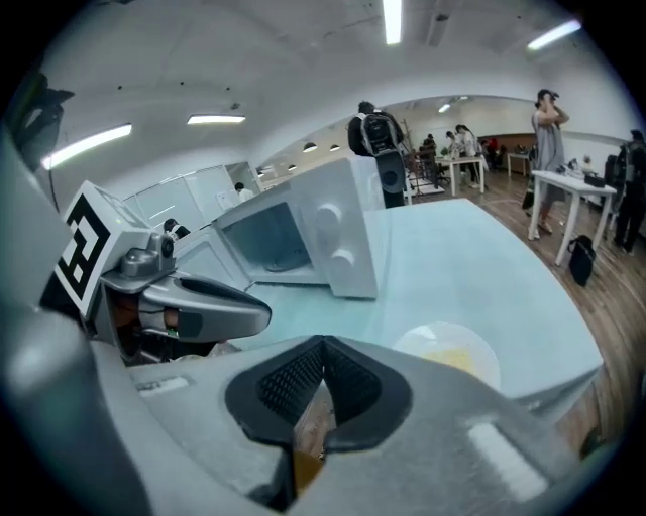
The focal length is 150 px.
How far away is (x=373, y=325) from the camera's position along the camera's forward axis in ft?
0.79

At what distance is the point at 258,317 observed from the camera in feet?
0.40

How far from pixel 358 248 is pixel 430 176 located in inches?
176.94

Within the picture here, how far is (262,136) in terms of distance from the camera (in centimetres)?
336.0

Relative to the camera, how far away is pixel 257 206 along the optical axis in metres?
0.29

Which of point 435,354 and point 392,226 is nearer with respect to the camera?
point 435,354

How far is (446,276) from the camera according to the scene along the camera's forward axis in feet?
0.86

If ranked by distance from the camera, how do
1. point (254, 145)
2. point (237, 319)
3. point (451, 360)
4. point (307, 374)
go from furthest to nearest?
1. point (254, 145)
2. point (451, 360)
3. point (237, 319)
4. point (307, 374)

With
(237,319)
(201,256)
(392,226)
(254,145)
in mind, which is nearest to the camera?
(237,319)

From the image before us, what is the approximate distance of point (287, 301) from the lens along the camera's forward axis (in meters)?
0.36

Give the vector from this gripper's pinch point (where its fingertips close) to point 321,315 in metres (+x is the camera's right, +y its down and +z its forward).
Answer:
(0.000, 0.063, 0.189)

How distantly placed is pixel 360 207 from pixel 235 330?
0.19 meters

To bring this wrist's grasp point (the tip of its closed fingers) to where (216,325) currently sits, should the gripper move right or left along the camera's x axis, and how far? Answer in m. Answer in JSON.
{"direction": "left", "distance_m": 0.077}

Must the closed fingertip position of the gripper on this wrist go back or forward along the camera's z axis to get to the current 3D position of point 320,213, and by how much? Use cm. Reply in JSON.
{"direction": "forward", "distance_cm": 9.0}

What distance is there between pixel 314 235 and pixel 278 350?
185 mm

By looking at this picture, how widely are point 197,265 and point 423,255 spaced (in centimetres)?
60.2

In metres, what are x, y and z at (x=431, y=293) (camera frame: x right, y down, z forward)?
(0.199, 0.066, 0.247)

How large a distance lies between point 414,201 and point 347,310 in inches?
132.60

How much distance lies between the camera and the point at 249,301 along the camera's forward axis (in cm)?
12.7

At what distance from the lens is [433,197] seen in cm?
267.8

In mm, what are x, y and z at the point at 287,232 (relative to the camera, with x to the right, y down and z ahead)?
(-150, -105, 589)

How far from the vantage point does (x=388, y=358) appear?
66 millimetres

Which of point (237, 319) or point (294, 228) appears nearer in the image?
point (237, 319)

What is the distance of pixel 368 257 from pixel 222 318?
19.4 cm

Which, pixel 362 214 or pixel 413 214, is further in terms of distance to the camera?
pixel 413 214

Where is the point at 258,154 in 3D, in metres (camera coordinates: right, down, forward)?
(-1.909, -3.010, 3.696)

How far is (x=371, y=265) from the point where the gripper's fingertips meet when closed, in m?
0.15
